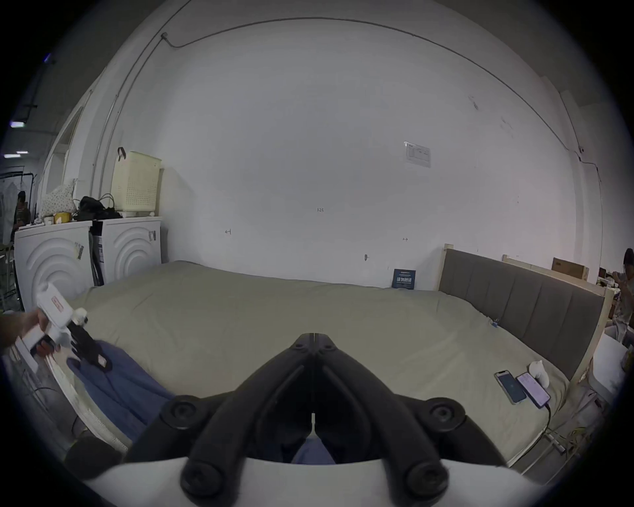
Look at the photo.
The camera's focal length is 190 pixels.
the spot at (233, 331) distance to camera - 53.4cm
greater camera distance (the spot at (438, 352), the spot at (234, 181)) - the spot at (234, 181)
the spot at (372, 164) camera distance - 115.1cm
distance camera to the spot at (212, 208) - 122.7cm
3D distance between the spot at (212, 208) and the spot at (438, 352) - 154.0cm
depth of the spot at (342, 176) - 117.1cm
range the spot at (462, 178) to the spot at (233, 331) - 176.4cm
